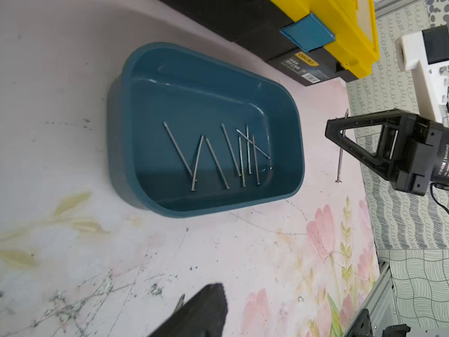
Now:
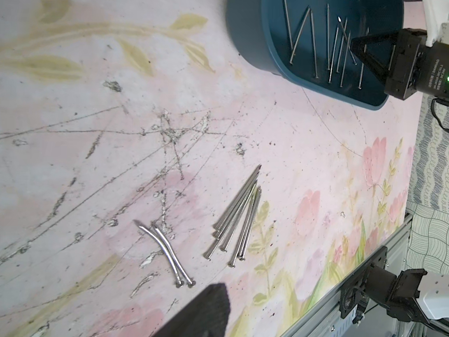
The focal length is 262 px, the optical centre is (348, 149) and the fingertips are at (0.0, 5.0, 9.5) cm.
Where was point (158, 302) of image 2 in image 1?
out of view
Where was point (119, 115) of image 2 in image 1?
[3, 319]
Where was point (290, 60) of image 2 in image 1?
[192, 188]
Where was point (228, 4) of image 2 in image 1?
[110, 170]
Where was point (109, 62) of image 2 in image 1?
out of view
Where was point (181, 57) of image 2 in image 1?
[68, 236]
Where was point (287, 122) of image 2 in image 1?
[206, 240]
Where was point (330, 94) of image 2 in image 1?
[245, 200]
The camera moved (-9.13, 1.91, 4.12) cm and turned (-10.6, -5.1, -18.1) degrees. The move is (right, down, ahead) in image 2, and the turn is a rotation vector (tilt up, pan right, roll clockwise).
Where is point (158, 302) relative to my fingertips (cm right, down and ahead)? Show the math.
Match in image 1: out of view, so can't triangulate
Depth ≈ 22.7 cm
Right of the camera ≈ -16.4 cm
Down from the camera ≈ 12.4 cm
Offset = (right, down, depth) − fingertips = (-16.4, 12.4, 22.7) − (0.0, 5.0, 9.5) = (-16.4, 7.4, 13.2) cm
Between the fingers? no
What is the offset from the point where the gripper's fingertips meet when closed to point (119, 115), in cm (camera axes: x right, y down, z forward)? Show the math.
Match in image 1: (3, 319)
Lens distortion: small
Without the rotation = (3, 319) rotated by (10.6, 5.1, 18.1) degrees = (54, 154)
Parallax in x = 54 − 119 = -65 px
Pixels from centre = 54 − 348 = -294 px
Depth = (focal length × move right − pixels from centre × move ahead) ÷ parallax = (262 × (-9.13) − (-294) × 4.12) ÷ (-65) = (-2392.06 − (-1211.28)) ÷ (-65) = -1180.78 ÷ (-65) = 18.2 cm
Right of the camera ≈ -15.9 cm
Down from the camera ≈ -2.2 cm
Offset = (right, down, depth) − fingertips = (-15.9, -2.2, 18.2) − (0.0, 5.0, 9.5) = (-15.9, -7.2, 8.7) cm
Between the fingers? no
